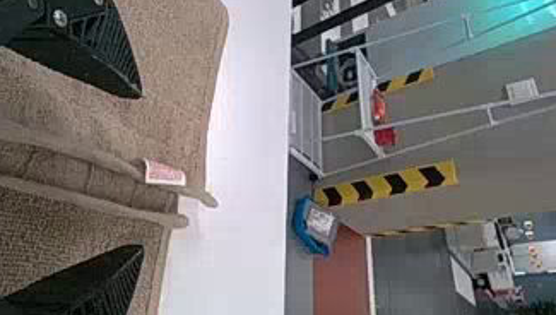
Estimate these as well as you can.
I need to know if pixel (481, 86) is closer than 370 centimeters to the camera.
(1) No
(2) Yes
(2)
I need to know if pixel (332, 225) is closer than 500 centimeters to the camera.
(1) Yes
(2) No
(1)
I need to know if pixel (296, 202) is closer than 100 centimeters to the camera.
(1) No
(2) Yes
(1)
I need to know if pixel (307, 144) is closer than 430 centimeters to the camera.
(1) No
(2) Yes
(2)
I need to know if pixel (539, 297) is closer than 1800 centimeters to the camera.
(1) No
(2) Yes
(2)
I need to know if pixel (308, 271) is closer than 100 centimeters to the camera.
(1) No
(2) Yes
(1)
